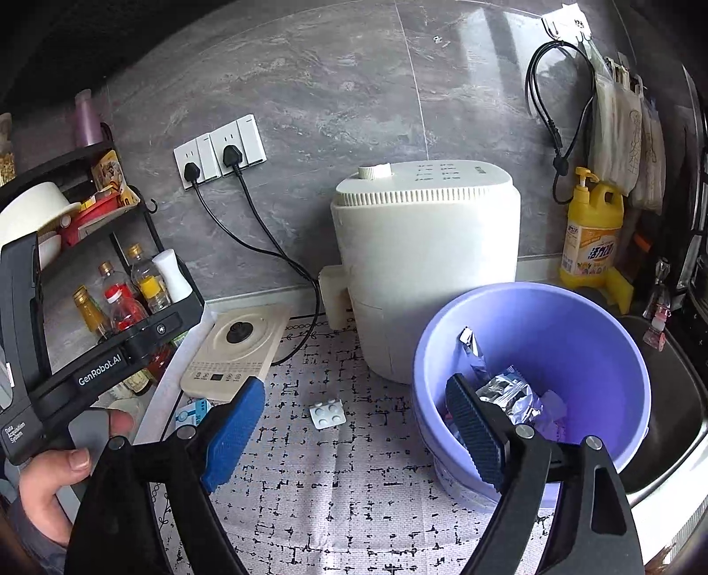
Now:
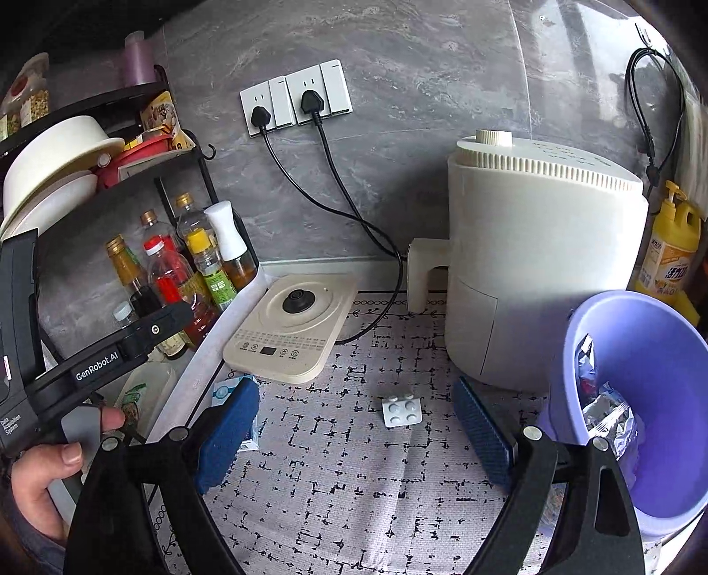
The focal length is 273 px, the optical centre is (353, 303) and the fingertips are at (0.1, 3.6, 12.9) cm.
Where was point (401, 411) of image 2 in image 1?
[326, 413]
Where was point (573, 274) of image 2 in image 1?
[446, 279]
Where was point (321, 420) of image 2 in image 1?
[264, 430]
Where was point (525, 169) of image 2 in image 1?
[389, 200]
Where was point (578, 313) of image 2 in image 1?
[441, 311]
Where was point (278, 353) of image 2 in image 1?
[224, 378]
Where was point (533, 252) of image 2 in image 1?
[403, 267]
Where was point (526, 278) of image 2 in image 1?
[404, 289]
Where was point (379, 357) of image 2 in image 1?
[308, 372]
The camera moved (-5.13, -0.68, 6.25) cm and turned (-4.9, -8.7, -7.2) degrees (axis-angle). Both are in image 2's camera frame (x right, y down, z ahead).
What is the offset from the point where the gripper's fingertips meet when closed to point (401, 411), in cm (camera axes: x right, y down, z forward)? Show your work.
In image 1: (326, 413)
Lens distortion: too large to triangulate
Depth by eye: about 27.5 cm
Right of the camera: about 5.2 cm
Down from the camera: about 11.6 cm
From the fingertips = (right, down, depth) - fingertips = (5.2, 11.6, 27.5) - (0.1, 3.6, 12.9) = (5.1, 8.0, 14.6) cm
Between the fingers? no
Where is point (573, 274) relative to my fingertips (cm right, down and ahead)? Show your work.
In image 1: (446, 279)
Lens distortion: too large to triangulate
Depth by eye: about 15.9 cm
Right of the camera: about 17.0 cm
Down from the camera: about -2.2 cm
From the fingertips = (right, down, depth) - fingertips = (17.0, -2.2, 15.9) - (0.1, 3.6, 12.9) = (16.9, -5.8, 3.0) cm
Between the fingers? no
